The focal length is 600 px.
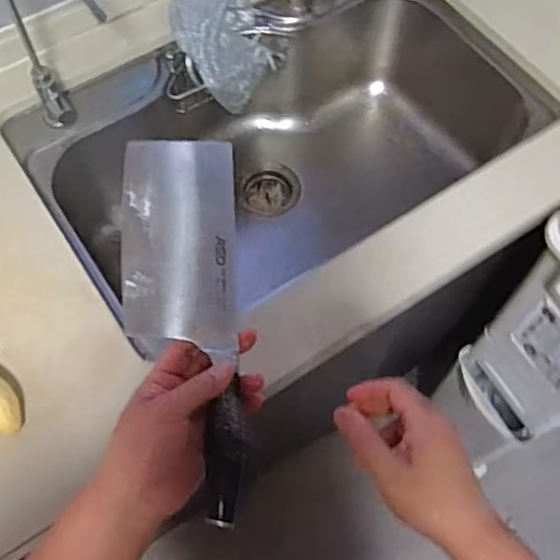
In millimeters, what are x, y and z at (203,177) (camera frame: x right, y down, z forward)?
(-61, -81, 481)

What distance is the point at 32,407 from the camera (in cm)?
63.5

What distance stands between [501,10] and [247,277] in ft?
1.85

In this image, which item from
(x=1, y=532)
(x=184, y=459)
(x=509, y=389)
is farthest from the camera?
(x=509, y=389)

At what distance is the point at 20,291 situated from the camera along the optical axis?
69.8 centimetres

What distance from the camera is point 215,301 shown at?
0.46 metres

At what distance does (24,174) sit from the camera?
782mm

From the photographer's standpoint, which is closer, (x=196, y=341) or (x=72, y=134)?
(x=196, y=341)

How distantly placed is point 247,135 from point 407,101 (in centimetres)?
28.6

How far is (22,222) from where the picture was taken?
732 mm

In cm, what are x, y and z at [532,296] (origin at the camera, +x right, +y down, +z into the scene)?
(35.7, 2.5, 85.7)

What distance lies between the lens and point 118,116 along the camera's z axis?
0.87m

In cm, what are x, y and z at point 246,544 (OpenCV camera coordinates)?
(-7.0, 54.6, 120.7)

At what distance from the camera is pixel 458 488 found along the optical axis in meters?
0.40

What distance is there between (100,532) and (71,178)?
0.57m

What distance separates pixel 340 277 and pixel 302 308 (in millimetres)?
59

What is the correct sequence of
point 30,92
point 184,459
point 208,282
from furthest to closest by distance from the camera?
point 30,92 → point 208,282 → point 184,459

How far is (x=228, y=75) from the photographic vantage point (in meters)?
0.91

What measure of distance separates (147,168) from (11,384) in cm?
31.9

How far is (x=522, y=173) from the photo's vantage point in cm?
77.9

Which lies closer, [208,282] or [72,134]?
[208,282]

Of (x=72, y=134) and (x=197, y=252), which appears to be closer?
(x=197, y=252)

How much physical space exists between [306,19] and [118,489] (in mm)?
792
